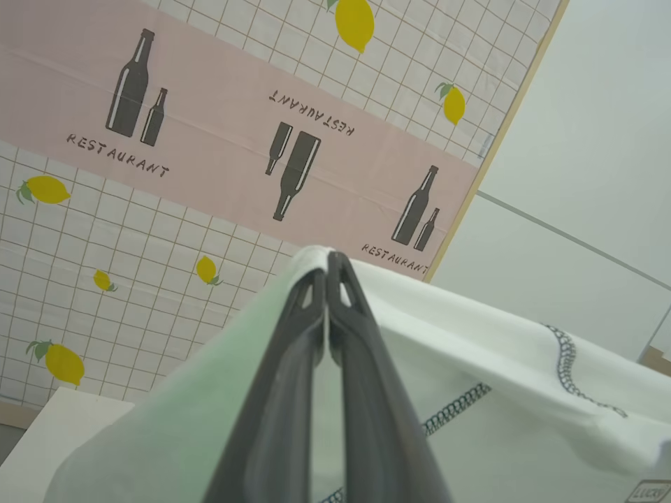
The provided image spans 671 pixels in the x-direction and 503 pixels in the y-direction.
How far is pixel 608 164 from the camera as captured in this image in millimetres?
1050

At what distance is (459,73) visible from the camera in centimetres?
67.2

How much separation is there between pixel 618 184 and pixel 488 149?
65.3cm

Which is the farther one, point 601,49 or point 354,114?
point 601,49

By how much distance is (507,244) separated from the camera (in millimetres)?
1025

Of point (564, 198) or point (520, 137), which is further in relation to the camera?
point (564, 198)

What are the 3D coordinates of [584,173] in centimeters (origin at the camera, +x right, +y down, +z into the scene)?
(74.2, -23.3, 103.5)

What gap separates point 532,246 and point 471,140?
1.622 ft

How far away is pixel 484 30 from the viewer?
654mm

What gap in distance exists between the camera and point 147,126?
56.0 cm

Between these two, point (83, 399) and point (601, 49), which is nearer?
point (83, 399)

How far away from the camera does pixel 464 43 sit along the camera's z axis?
2.144ft

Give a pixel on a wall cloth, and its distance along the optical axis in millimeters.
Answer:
[118, 156], 564 millimeters

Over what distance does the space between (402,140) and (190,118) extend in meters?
0.406

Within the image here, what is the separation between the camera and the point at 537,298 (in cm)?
112.3

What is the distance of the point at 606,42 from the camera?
0.919 meters

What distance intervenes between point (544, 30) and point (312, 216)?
0.605 meters

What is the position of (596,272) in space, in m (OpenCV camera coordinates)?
(0.862, 0.070, 1.160)
